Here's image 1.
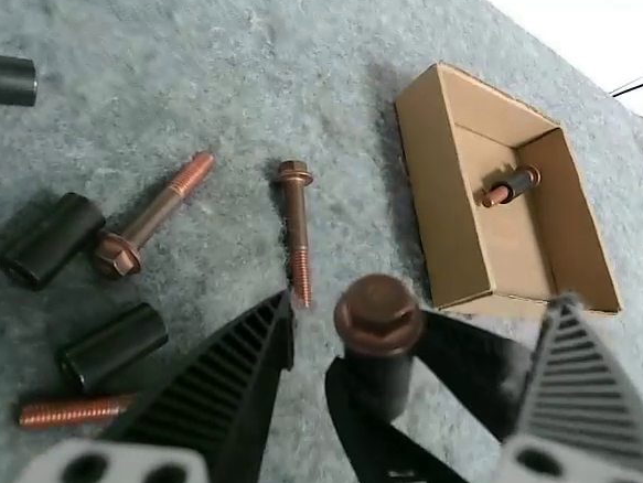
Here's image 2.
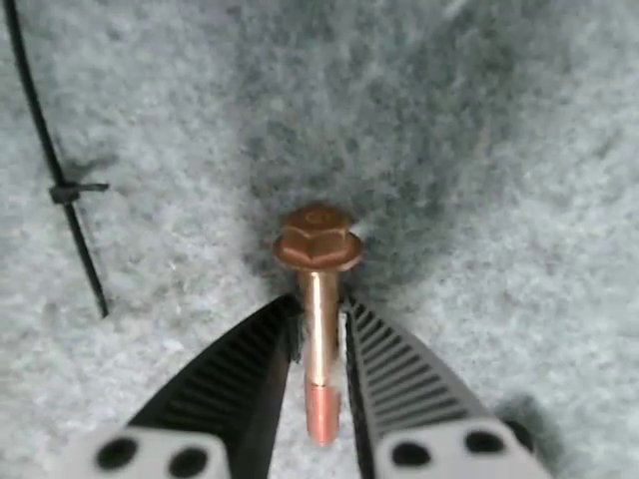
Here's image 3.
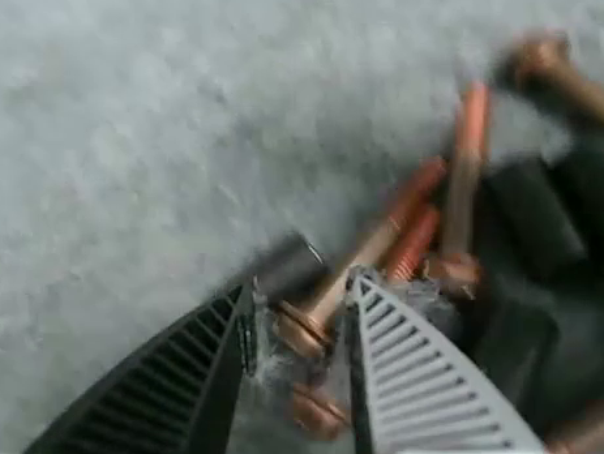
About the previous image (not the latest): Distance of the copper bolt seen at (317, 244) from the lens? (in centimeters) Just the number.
11.0

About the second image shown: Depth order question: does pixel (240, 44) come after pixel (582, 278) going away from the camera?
no

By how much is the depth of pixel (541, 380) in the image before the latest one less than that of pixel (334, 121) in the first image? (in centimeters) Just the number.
14.5

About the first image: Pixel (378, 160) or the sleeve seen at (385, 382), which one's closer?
sleeve seen at (385, 382)

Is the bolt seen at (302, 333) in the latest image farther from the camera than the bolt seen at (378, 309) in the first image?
yes

